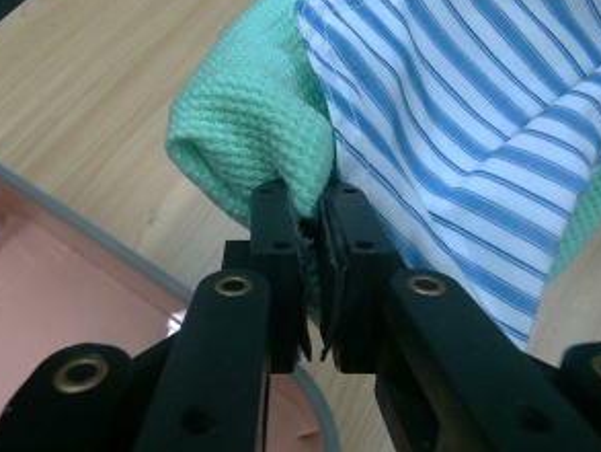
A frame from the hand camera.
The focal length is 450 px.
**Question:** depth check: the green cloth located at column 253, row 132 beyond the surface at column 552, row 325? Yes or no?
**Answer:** no

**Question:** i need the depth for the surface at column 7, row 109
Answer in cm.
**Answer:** about 32.0 cm

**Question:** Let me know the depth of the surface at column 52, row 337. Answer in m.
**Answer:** about 0.243 m

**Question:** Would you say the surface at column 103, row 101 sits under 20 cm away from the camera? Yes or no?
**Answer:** no

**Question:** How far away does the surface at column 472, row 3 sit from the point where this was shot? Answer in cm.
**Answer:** about 11.6 cm

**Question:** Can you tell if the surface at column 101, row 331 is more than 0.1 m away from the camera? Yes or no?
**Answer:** yes

